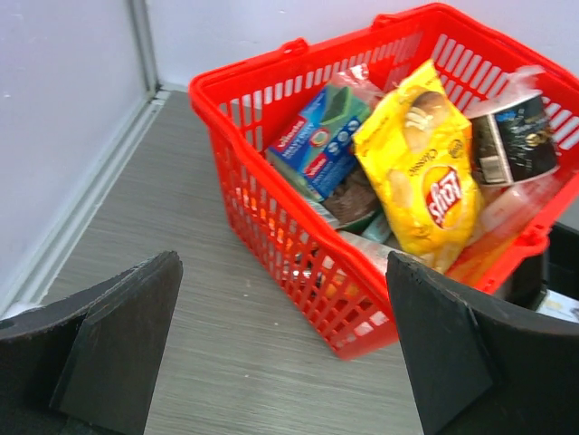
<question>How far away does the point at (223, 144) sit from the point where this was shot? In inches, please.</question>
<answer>The camera is 14.0 in from the point at (223, 144).</answer>
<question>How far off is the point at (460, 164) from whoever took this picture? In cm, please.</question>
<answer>I'd say 46.1 cm.</answer>
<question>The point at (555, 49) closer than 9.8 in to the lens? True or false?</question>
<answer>False</answer>
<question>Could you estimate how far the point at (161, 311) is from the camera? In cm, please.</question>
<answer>Somewhere near 12.7 cm.</answer>
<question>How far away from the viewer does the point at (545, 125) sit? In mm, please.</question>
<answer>That's 448 mm.</answer>
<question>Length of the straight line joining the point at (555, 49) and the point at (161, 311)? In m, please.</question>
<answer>Approximately 0.707 m.</answer>
